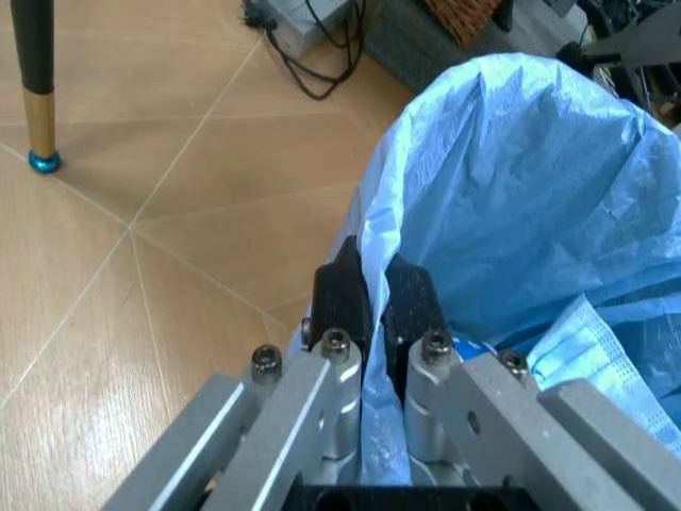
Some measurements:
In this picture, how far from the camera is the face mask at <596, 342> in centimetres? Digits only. 18.4
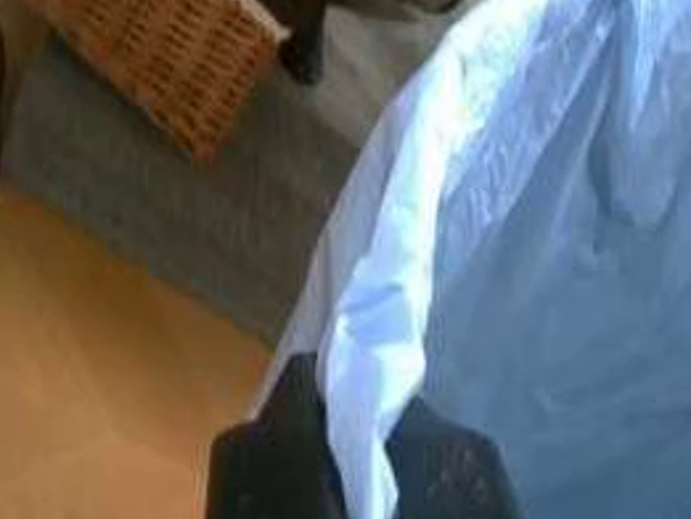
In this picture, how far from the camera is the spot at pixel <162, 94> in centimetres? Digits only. 101.6
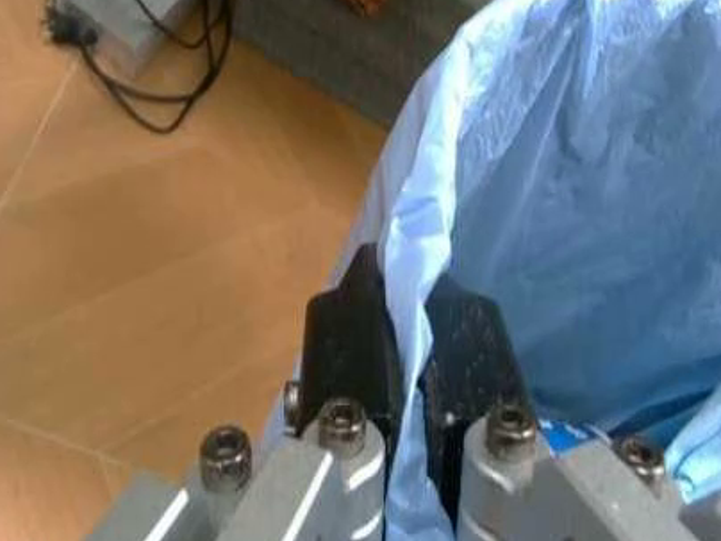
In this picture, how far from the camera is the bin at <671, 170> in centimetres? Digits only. 17.8
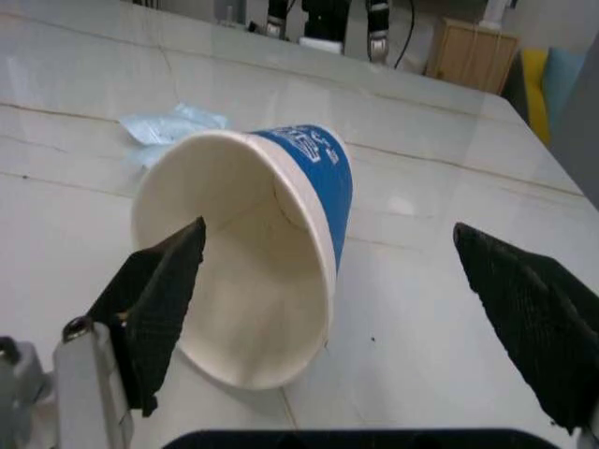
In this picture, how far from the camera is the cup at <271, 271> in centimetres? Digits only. 16.5
